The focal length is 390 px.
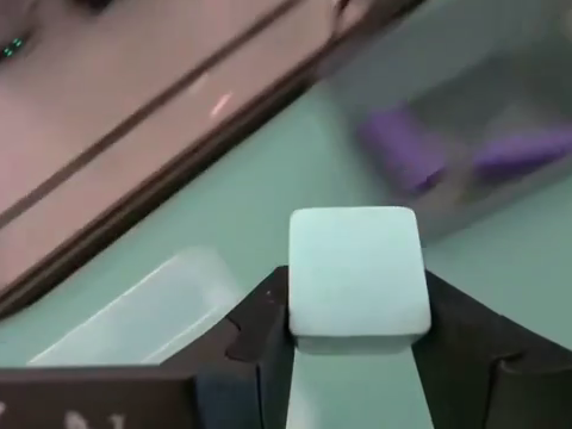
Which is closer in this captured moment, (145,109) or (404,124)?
(404,124)

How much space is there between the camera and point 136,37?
6.140 feet

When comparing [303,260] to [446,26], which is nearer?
[303,260]

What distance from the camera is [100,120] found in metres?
1.705

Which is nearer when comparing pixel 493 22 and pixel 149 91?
pixel 493 22

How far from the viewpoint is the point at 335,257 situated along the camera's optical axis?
0.285 ft

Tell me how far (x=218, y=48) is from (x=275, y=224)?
5.118 ft

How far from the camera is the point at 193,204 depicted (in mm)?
359

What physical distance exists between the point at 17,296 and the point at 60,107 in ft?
5.731

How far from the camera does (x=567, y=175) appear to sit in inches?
10.71

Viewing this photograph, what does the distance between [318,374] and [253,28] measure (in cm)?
167.5

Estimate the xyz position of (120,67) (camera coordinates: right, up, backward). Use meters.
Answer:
(-0.745, 0.669, -1.814)

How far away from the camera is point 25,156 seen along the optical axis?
1748mm

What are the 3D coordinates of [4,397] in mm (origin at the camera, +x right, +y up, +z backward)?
(-27, -17, -38)

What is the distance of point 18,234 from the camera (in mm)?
1523

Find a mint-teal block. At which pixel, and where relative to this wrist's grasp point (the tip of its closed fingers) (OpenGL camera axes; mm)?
(359, 273), offset (-2, 7, 24)

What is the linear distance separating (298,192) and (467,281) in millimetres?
153

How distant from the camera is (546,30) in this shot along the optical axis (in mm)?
278
